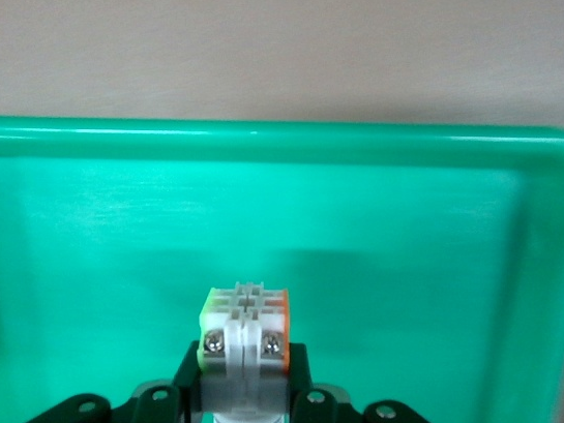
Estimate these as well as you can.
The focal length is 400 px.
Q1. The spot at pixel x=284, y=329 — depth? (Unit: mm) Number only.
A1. 130

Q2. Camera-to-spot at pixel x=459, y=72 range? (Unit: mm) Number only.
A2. 201

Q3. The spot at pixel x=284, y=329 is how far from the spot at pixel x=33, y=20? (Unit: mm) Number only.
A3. 192

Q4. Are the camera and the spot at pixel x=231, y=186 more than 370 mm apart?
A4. no

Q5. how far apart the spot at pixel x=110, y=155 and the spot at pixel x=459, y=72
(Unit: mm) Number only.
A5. 180

